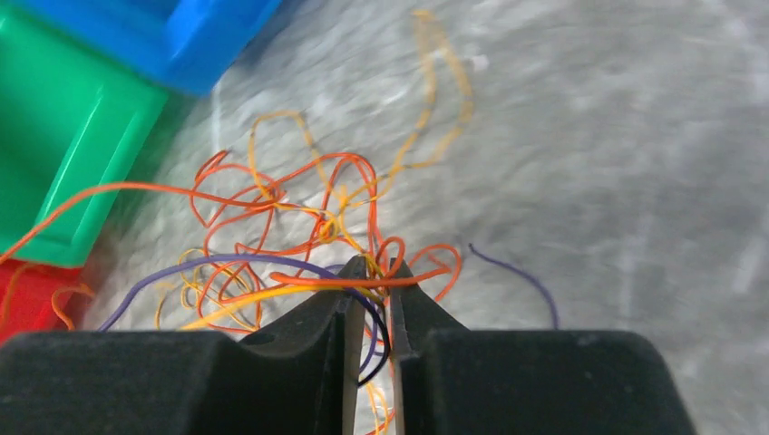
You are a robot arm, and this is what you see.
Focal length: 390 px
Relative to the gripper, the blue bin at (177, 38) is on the left.
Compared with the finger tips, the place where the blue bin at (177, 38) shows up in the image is higher.
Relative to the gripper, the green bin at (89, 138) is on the left.
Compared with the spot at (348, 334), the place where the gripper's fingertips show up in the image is higher.
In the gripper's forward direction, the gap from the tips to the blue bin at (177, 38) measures 0.09 metres.
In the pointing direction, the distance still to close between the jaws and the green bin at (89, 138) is 0.08 metres.
